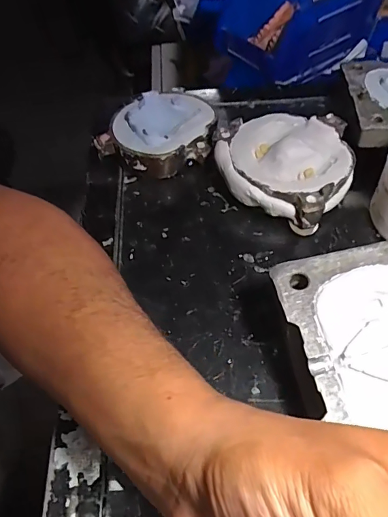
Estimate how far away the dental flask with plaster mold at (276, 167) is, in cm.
36.8
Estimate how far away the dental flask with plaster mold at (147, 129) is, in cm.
40.7
